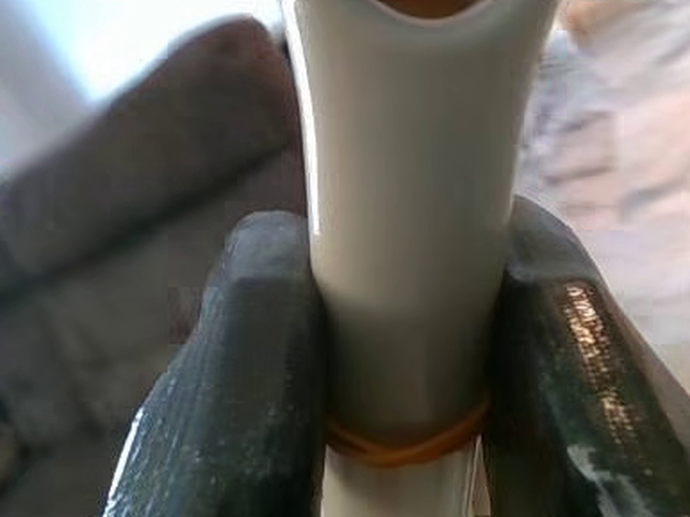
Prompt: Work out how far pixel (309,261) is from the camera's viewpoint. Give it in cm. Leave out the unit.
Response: 7.7

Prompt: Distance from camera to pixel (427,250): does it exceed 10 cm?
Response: Nope.

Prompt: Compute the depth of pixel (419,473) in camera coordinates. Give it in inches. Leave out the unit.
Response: 3.4

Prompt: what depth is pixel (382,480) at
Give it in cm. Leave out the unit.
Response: 8.7

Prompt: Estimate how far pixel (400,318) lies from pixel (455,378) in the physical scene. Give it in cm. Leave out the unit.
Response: 1.1

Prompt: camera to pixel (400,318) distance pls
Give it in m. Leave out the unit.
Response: 0.073

